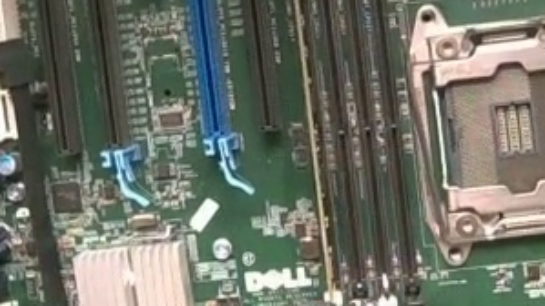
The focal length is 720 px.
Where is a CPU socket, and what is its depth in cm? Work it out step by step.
Position in the image: (511, 95)
Opposite edges: (503, 22), (526, 236)
Size in pixels = √((526 − 503)² + (236 − 22)²) = 215 px
True size ≈ 8.3 cm
Depth = focal length × true size / size in pixels = 720 × 8.3 / 215 = 27.8 cm
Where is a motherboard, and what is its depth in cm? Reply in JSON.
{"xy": [352, 68], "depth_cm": 28.2}
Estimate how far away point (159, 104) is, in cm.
29.0
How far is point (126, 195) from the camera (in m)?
0.291
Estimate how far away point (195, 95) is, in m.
0.289
